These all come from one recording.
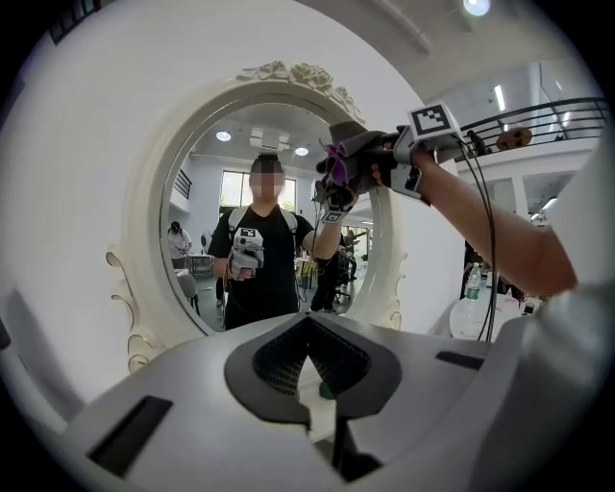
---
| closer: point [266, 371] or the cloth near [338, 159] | point [266, 371] |
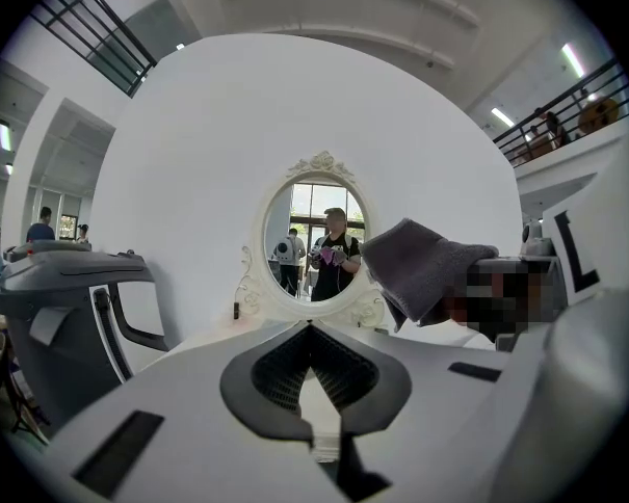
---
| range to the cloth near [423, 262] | 124 millimetres |
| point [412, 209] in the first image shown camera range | 364 millimetres |
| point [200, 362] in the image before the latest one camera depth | 45 millimetres |
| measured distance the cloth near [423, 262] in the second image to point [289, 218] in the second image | 609 millimetres |
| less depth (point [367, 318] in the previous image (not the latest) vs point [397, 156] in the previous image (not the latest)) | point [397, 156] in the previous image (not the latest) |
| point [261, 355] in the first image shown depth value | 61 millimetres |
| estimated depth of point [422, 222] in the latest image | 624 millimetres |
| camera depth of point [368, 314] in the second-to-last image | 318 millimetres |
